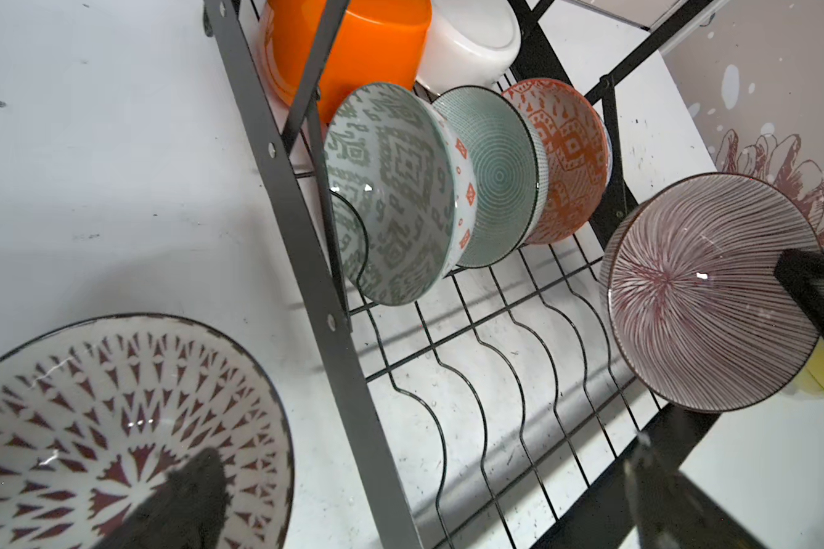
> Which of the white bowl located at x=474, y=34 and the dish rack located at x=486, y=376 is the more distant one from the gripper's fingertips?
The white bowl
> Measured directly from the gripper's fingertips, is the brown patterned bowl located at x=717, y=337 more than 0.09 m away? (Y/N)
Y
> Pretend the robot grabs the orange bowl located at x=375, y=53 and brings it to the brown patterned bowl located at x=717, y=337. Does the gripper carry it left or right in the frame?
Right
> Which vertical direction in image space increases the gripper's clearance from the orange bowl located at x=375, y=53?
Down
